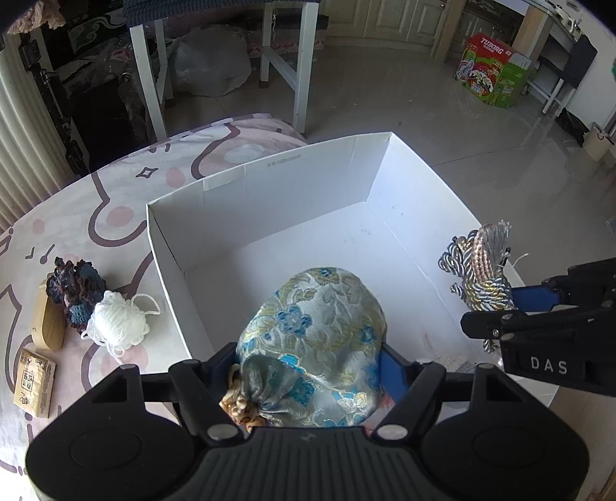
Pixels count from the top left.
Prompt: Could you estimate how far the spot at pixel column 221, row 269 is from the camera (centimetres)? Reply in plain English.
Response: Relative to the camera, the spot at pixel column 221, row 269 sits at a depth of 30.2 centimetres.

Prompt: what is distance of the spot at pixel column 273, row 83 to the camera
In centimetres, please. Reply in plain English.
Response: From the lens, the spot at pixel column 273, row 83 is about 81.1 centimetres away.

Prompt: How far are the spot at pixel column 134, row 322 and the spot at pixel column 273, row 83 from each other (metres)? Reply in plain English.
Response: Taking depth into account, the spot at pixel column 134, row 322 and the spot at pixel column 273, row 83 are 0.929 metres apart.

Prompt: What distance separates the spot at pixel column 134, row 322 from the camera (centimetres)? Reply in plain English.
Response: The depth of the spot at pixel column 134, row 322 is 23.4 centimetres.

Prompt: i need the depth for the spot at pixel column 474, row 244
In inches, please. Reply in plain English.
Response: From the viewpoint of this photo, the spot at pixel column 474, row 244 is 6.5 inches away.

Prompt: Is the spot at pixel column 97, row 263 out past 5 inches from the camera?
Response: Yes.

